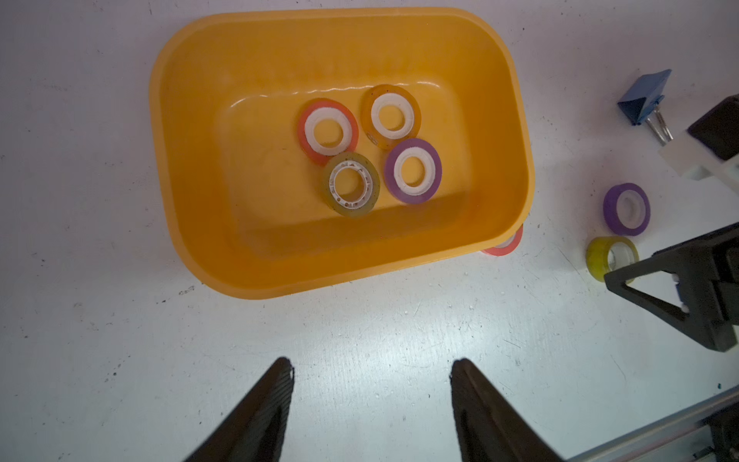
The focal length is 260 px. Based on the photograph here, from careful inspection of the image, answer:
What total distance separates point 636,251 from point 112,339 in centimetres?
47.4

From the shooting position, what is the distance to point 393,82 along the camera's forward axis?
0.24m

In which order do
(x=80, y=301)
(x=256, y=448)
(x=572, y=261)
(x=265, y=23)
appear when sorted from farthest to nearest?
(x=572, y=261)
(x=80, y=301)
(x=265, y=23)
(x=256, y=448)

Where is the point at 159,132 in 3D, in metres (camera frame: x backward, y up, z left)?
(-0.148, 0.051, 0.121)

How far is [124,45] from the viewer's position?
204 millimetres

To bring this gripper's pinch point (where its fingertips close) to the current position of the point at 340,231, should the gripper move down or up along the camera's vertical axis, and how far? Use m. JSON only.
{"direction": "up", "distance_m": 0.047}

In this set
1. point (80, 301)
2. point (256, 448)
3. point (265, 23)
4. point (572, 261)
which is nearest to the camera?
point (256, 448)

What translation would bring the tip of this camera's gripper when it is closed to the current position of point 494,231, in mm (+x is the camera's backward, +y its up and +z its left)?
(-99, 48, -93)

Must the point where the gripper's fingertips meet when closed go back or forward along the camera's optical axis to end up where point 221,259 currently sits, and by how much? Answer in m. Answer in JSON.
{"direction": "forward", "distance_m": 0.080}

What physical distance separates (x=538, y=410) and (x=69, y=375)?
396 mm

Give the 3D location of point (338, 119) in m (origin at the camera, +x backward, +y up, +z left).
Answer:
(-0.226, 0.089, 0.028)

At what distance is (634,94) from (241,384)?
0.48 meters

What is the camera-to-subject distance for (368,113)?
0.23 metres

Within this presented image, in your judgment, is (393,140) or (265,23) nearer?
(265,23)

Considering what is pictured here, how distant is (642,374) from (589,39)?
351 millimetres

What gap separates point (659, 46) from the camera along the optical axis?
30.8 centimetres

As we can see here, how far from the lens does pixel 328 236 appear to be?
0.23 meters

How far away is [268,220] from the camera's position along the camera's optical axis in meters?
0.22

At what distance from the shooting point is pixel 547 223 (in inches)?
10.53

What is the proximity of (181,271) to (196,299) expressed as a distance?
0.02m

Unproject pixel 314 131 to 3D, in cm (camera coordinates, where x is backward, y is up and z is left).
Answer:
(-22.6, 7.9, 4.8)

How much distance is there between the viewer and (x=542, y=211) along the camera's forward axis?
267 mm

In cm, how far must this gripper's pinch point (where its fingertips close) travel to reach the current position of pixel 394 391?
16.1

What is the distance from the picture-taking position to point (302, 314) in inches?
8.60

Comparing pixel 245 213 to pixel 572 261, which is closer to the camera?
pixel 245 213

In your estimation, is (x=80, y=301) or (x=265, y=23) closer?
(x=265, y=23)

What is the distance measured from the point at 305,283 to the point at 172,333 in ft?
0.41
